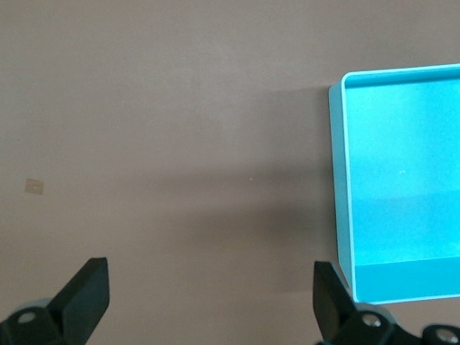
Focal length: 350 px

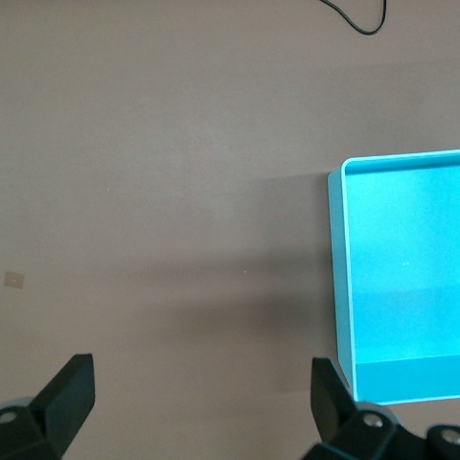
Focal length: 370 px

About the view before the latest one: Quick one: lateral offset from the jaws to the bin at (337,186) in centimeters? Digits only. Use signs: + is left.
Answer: -17.0
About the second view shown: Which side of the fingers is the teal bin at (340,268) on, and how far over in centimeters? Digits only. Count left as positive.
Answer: -16.5
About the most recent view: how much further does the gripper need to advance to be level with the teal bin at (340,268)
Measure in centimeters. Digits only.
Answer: 34.0
